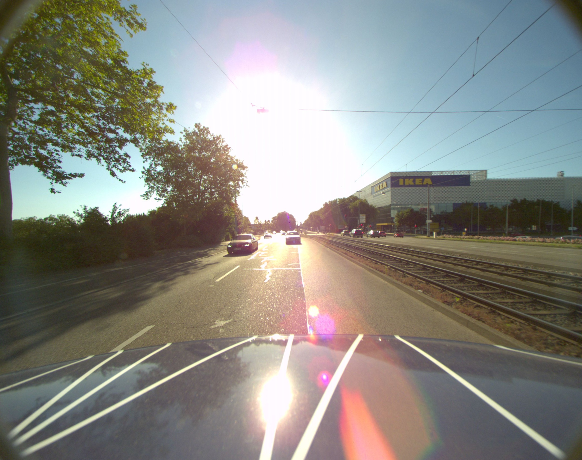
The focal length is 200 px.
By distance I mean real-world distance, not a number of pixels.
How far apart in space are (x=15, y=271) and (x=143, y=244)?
6.69 meters

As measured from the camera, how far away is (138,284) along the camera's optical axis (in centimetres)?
732

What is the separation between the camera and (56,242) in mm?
9106

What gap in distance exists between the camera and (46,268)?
8.18m

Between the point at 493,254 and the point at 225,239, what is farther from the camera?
the point at 225,239

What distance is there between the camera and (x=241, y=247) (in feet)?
48.5

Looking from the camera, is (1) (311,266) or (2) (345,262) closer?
(1) (311,266)

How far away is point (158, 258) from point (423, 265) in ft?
51.5

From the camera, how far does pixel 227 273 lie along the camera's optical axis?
8.53m

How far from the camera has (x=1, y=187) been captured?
7.81 metres

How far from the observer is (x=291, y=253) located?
47.7ft

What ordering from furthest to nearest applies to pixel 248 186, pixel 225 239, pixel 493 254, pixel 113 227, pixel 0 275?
1. pixel 225 239
2. pixel 248 186
3. pixel 493 254
4. pixel 113 227
5. pixel 0 275

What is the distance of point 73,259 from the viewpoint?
9292 mm

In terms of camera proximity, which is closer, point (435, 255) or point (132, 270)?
point (132, 270)

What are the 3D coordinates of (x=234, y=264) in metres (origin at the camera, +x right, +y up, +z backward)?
(-3.01, -1.70, -10.74)

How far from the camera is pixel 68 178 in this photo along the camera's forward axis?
38.0ft

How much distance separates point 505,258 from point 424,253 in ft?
12.4

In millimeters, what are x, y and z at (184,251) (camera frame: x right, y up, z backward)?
(-9872, -1750, -18662)

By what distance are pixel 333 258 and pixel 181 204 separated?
617 inches

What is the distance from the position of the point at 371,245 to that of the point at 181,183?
850 inches

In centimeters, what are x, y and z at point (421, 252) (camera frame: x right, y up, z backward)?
(887, -138, -1399)

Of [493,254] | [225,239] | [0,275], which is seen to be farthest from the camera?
[225,239]

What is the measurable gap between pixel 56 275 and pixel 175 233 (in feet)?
62.1
